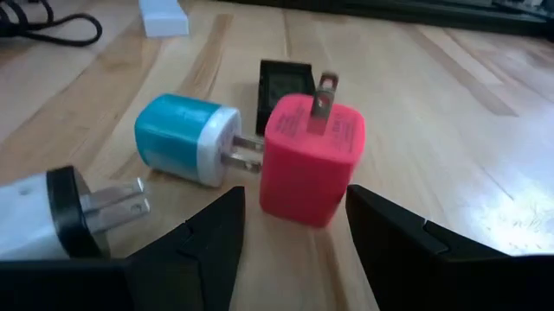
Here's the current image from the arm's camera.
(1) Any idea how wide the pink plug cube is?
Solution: 0.030 metres
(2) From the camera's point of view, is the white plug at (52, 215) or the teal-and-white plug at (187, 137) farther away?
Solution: The teal-and-white plug
